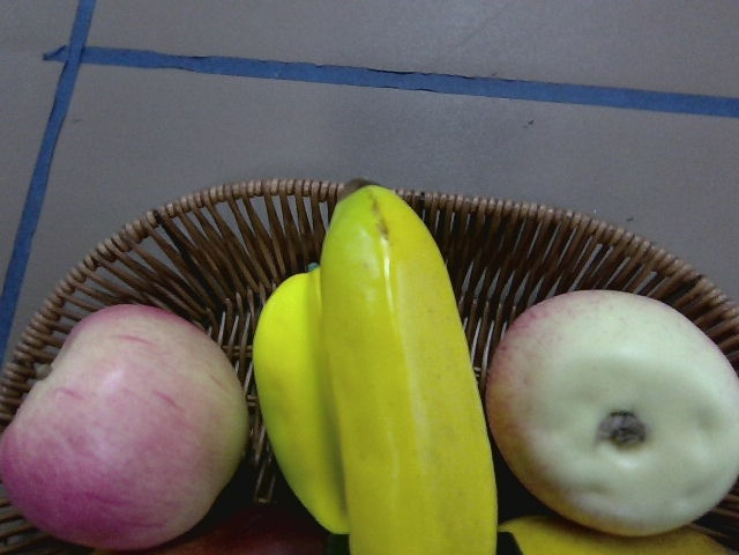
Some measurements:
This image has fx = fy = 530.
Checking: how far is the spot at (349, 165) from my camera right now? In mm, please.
263 millimetres.

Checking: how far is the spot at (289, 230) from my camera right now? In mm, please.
227 millimetres.

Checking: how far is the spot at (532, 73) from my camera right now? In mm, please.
263 millimetres.

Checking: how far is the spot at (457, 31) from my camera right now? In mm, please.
270 millimetres.

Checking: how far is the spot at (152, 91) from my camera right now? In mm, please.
279 millimetres.

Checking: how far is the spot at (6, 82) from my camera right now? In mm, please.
288 millimetres.

